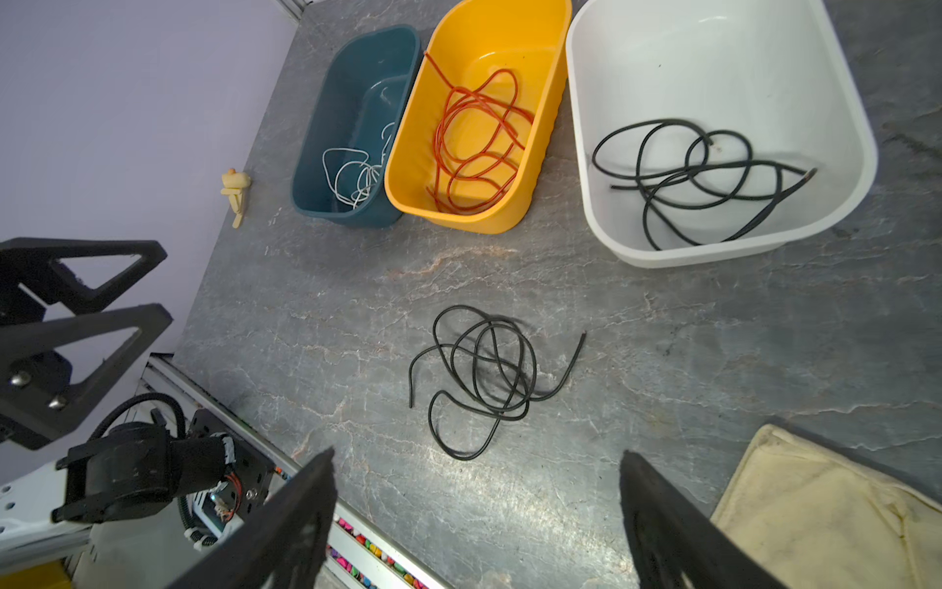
(1) Tell me if the white plastic tub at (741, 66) is further right than the fingers. (Y/N)
Solution: Y
(2) If the hand keeps moving straight where it points, how far until the fingertips are level with the white plastic tub? Tell me briefly.
Solution: 274 mm or so.
(3) by how far is the white plastic tub above or below the gripper axis in the wrist cam image
Tell me briefly.
Solution: A correction of 117 mm up.
